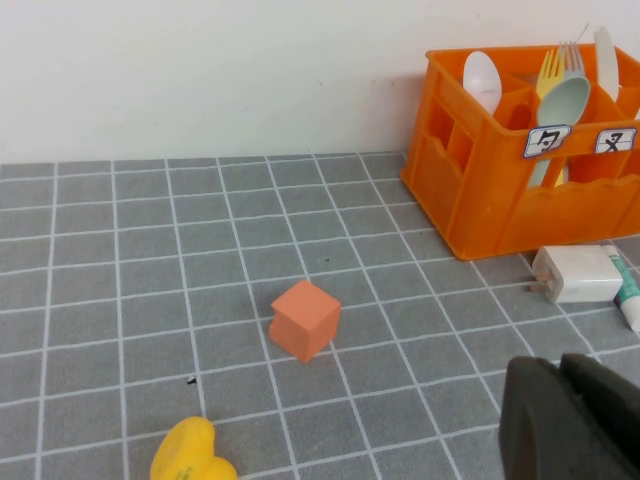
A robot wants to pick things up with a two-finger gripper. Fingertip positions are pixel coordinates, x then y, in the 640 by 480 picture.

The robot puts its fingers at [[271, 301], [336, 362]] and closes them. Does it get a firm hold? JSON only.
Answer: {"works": true}

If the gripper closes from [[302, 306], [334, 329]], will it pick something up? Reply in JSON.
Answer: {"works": false, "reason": "too_narrow"}

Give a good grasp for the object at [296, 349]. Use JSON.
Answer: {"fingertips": [[261, 303], [343, 362]]}

